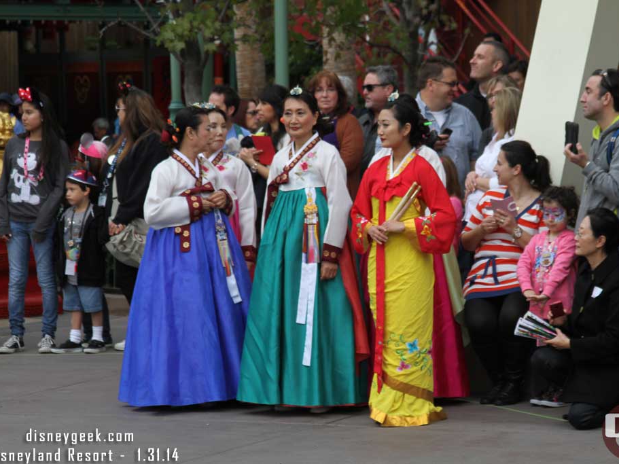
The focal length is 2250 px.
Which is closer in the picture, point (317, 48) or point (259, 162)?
point (259, 162)

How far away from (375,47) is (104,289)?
7896 millimetres

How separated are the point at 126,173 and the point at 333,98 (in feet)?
6.40

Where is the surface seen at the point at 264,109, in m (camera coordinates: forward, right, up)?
(17.42, -0.35, 0.95)

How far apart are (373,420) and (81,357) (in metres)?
5.15

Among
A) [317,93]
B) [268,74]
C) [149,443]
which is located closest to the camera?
[149,443]

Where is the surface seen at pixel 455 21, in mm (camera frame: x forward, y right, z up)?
(35952, 2338, 3372)

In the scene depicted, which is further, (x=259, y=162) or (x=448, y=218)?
(x=259, y=162)

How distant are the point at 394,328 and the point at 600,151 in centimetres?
177

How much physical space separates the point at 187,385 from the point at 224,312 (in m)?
0.58

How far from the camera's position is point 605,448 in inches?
457

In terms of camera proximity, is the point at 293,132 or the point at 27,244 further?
the point at 27,244

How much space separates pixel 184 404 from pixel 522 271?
7.41 feet

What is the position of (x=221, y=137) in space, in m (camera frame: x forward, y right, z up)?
(14.93, -0.58, 0.63)

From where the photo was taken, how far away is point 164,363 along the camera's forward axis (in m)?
14.0

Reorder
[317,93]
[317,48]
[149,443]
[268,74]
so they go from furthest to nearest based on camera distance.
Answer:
[268,74] → [317,48] → [317,93] → [149,443]

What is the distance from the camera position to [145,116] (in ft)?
58.0

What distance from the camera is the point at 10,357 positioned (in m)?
18.2

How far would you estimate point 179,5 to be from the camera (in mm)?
27623

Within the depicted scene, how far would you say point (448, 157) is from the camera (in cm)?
1556

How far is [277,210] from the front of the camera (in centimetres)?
1421

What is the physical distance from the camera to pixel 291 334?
13754 millimetres

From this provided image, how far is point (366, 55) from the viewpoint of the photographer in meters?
33.5
